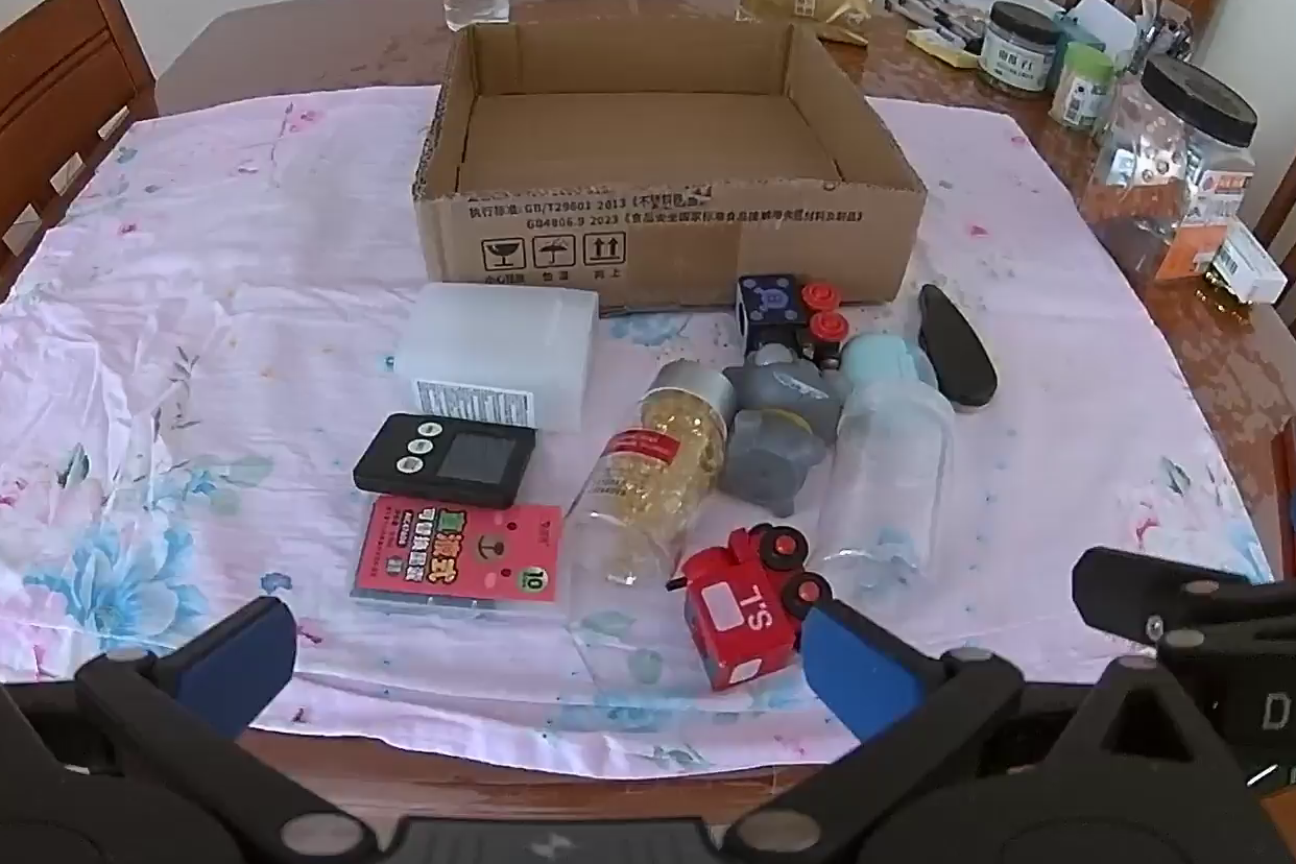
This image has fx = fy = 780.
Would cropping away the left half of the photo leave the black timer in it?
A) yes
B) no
B) no
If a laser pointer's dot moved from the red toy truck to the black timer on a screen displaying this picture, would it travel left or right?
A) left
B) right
A) left
